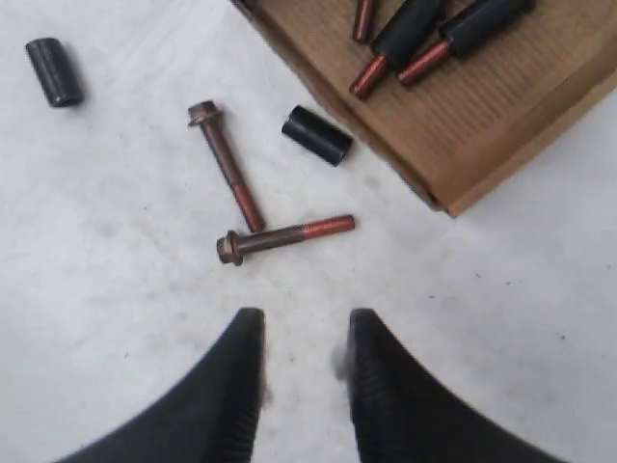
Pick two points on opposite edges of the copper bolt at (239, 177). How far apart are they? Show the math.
Actual span ≈ 6.8 cm
Opposite edges: (197, 104), (263, 218)
Span in pixels = √((263 - 197)² + (218 - 104)²) = 132 px
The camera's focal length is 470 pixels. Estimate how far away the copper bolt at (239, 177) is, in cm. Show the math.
Depth = focal length · actual span / span in pixels = 470 · 6.8 / 132 = 24.2 cm
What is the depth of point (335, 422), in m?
0.27
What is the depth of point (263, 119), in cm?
25.2
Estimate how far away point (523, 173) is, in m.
0.24
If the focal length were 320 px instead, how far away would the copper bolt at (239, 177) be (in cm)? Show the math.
Depth = focal length · actual span / span in pixels = 320 · 6.8 / 132 = 16.5 cm
